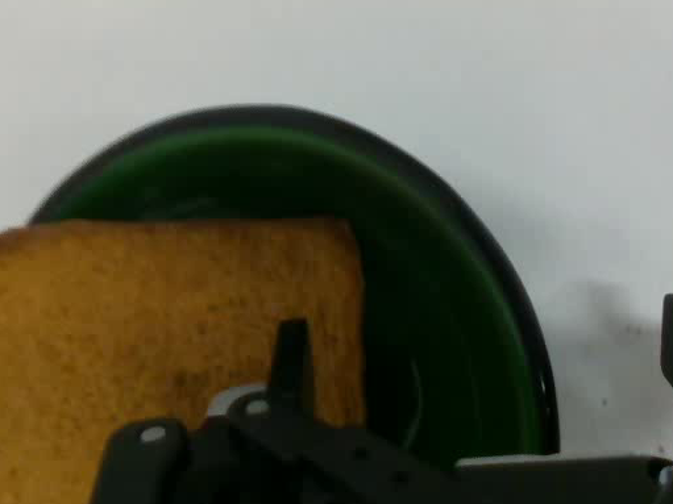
Question: How far away does the green bowl located at 461,305 sit from the point where this was shot? Report lengths in cm. Leave out the unit.
Answer: 19.9

Question: Depth of the toast located at 133,333 from the viewer? Report lengths in cm. Leave out the unit.
Answer: 19.8

Question: which is deeper pixel 547,482 or pixel 619,313
Answer: pixel 619,313

Question: Let me know the depth of pixel 364,270. Report lengths in cm. Leave out the unit.
Answer: 22.8

Question: depth of pixel 224,287
Report lengths in cm. Leave out the unit.
Answer: 20.4

Question: Need depth of pixel 84,415 from the camera. Report lengths in cm. Leave out the unit.
Answer: 19.4

Question: Estimate the distance between the camera and pixel 192,175. Report lengths in cm. Leave out the unit.
Answer: 20.4

Question: Does pixel 90,262 lie beyond 10cm of the camera? Write 1 for yes and 0 for no.
Answer: 1

